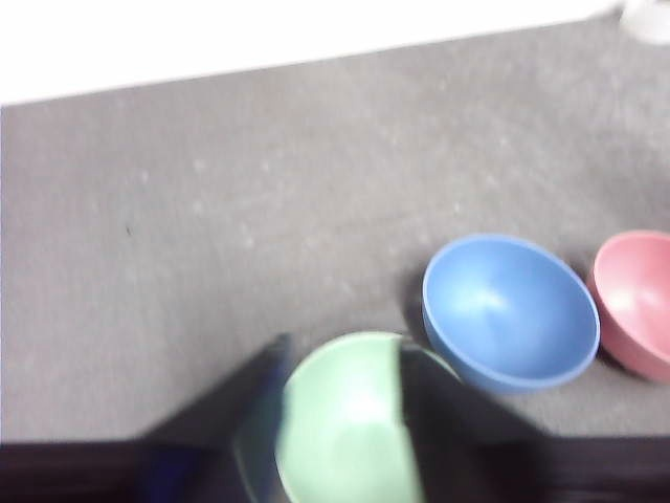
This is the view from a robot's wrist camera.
Find the red bowl. Give the pixel, then the depth in cm.
Answer:
x=637, y=299, 51.9 centimetres
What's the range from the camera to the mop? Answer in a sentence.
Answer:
I don't see the mop anywhere in the frame.
Give the depth of the green bowl seen at x=345, y=430 relative to the camera. Answer in a sentence.
Answer:
From the lens, the green bowl seen at x=345, y=430 is about 40.4 centimetres away.
Estimate the camera's range to pixel x=275, y=274. Answer in a sentence.
Answer:
Pixel x=275, y=274 is at a depth of 51.4 centimetres.
